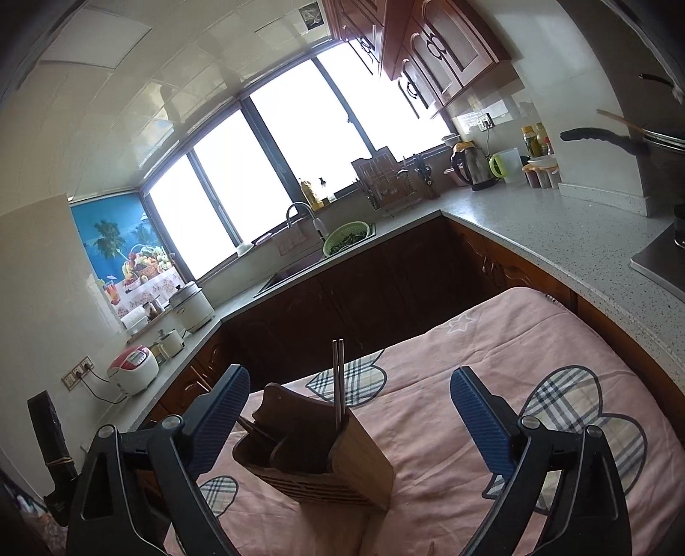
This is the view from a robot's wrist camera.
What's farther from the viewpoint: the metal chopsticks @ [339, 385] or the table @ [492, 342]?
the table

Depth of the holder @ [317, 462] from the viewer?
23 centimetres

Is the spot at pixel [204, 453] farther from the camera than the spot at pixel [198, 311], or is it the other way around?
the spot at pixel [198, 311]

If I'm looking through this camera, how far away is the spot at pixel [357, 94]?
146 centimetres

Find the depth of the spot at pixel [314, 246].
174 centimetres

